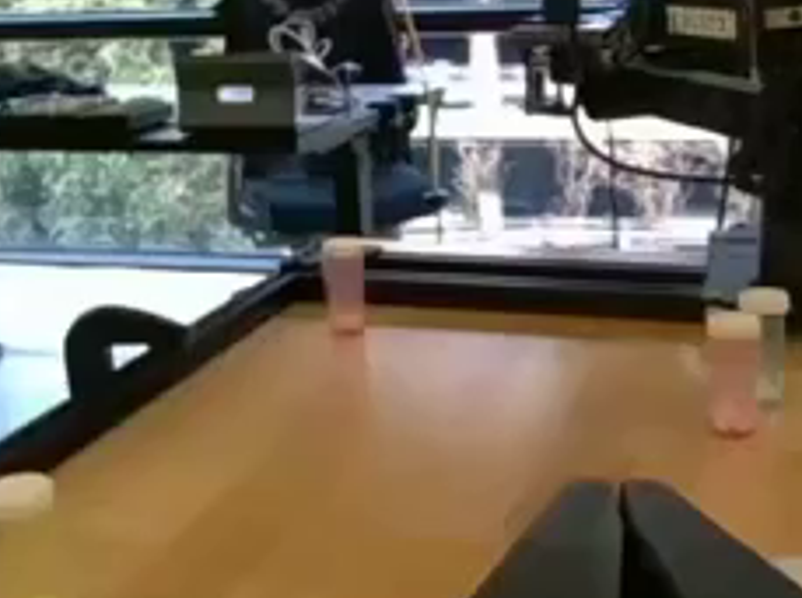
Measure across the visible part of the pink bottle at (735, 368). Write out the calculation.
Physical size: about 6.6 cm
Opposite edges: (735, 312), (735, 435)
Apparent size = 435 - 312 = 123 px
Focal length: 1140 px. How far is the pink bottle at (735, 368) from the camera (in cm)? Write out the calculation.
Depth = focal length * physical size / apparent size = 1140 * 6.6 / 123 = 61.2 cm
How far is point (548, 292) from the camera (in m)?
0.801
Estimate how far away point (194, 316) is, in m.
0.745
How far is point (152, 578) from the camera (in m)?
0.478
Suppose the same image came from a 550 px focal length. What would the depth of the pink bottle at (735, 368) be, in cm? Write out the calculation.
Depth = focal length * physical size / apparent size = 550 * 6.6 / 123 = 29.5 cm
